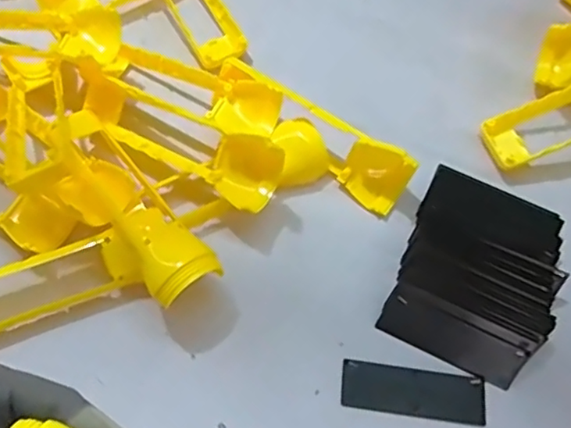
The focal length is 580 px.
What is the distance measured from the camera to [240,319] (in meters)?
0.401

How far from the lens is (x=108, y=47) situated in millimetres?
430

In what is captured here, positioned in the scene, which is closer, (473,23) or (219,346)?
(219,346)

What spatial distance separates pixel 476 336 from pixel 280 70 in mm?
268

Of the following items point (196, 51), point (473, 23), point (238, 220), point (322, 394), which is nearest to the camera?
point (322, 394)

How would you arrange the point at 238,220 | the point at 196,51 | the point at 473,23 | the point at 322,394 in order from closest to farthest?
the point at 322,394
the point at 238,220
the point at 196,51
the point at 473,23

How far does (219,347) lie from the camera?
1.289 feet

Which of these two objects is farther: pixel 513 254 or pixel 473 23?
pixel 473 23

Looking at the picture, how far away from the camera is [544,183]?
0.470 m

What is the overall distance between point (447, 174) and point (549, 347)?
13.8cm

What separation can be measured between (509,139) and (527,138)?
0.023 m

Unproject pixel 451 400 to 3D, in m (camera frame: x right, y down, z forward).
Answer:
(0.106, 0.122, 0.395)

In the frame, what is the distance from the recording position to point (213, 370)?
15.23 inches

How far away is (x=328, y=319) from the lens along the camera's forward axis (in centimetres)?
40.9

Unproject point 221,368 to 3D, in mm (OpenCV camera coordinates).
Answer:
(-44, 105, 388)

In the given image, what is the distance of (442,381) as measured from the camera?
39.6 centimetres

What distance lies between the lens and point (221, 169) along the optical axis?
414mm

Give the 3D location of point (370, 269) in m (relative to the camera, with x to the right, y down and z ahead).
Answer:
(0.059, 0.040, 0.428)

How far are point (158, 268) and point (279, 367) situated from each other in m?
0.109

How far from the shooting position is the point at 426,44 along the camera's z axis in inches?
20.58

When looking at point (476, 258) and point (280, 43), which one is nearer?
point (476, 258)

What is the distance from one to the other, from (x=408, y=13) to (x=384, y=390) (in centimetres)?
32.8

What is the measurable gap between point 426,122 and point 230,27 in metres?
0.181
